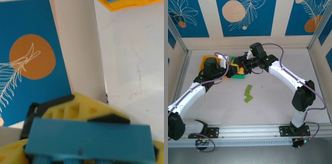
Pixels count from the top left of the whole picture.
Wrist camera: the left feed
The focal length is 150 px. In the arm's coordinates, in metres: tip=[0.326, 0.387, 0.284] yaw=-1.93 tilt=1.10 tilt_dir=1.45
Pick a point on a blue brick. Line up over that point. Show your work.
Blue brick: at (90, 143)
Spot straight below the gripper: (91, 146)
Offset right in the image ~ 0.009 m
Offset up in the image ~ 0.019 m
Image right, in the arm's axes = (cos(yaw), sin(yaw)) = (cos(-1.93), sin(-1.93)) = (-0.352, -0.936)
Image up, in the arm's axes = (-sin(yaw), cos(yaw)) = (0.936, -0.352)
Move = offset right * image right + offset up * image up = 0.009 * (-0.352, -0.936) + 0.019 * (0.936, -0.352) = (0.015, -0.015) m
New position = tip + move = (0.326, 0.387) + (0.015, -0.015) = (0.341, 0.372) m
Length of the move = sqrt(0.015**2 + (-0.015)**2) = 0.021 m
Lined up before moving (within 0.02 m)? 0.021 >= 0.02, so no
